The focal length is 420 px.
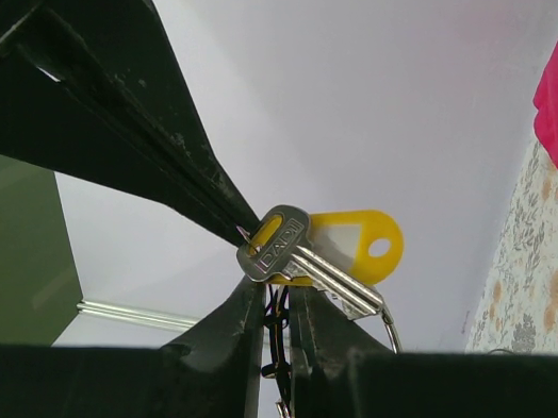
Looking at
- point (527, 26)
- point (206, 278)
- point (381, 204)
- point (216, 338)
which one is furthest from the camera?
point (206, 278)

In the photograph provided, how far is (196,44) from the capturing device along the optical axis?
2.338ft

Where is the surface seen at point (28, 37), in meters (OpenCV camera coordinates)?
(-0.051, -0.035, 0.086)

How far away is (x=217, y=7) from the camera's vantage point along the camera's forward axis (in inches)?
26.69

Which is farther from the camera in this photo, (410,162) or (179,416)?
(410,162)

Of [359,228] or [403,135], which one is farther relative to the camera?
[403,135]

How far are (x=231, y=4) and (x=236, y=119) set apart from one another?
7.36 inches

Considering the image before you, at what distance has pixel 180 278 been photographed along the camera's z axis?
0.966 meters

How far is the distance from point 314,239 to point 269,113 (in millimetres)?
638

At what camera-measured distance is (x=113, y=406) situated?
0.030m

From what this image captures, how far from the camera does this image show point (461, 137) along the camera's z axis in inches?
26.98

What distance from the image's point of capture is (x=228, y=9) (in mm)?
675

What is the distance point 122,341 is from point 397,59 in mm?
851

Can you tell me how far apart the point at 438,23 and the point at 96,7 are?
641mm

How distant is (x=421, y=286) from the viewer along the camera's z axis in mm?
837

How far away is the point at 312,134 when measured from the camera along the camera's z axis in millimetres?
740

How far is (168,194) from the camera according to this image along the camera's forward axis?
0.111 m

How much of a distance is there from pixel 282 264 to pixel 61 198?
950mm

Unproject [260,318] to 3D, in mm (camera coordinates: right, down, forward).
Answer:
(-4, 26, 97)

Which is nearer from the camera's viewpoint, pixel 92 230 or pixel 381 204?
pixel 381 204

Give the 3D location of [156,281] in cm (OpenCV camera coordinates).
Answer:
(-29.4, 17.3, 98.9)

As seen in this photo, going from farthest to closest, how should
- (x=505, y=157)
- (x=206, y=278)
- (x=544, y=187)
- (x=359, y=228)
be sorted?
1. (x=206, y=278)
2. (x=505, y=157)
3. (x=544, y=187)
4. (x=359, y=228)

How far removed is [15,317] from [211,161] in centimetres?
215.2
